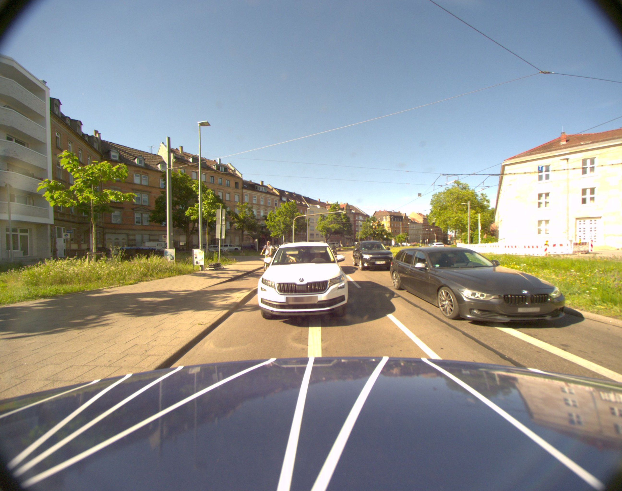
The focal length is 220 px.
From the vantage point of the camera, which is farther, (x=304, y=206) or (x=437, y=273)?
(x=304, y=206)

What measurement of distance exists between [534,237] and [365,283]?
33.8 metres

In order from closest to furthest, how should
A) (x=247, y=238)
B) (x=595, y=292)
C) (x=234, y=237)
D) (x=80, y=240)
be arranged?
(x=595, y=292) < (x=80, y=240) < (x=234, y=237) < (x=247, y=238)

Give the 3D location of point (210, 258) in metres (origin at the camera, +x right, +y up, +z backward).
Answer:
(-8.55, -0.91, -18.37)

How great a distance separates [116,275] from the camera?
8.88 m

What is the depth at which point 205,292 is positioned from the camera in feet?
25.7

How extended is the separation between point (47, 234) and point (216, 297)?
30472mm

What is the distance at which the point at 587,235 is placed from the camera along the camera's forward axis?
2632 cm

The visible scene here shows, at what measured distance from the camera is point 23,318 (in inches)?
183

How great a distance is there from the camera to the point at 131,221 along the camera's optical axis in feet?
126

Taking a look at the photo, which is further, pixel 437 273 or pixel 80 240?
pixel 80 240

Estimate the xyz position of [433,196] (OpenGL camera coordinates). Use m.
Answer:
(34.74, 14.66, -62.85)

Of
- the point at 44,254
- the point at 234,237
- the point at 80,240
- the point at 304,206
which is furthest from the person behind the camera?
the point at 304,206

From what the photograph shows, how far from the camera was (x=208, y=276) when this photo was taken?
11.4 meters

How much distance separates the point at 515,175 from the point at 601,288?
33996mm

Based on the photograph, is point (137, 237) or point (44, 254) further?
point (137, 237)

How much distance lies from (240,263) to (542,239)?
37.6 m

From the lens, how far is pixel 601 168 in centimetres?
2531

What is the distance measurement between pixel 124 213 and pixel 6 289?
37859 millimetres

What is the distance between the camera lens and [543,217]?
28.4 m

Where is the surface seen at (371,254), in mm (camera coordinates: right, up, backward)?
(3198, -365, -11701)

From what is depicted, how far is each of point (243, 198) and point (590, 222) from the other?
197ft

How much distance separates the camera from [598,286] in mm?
5608
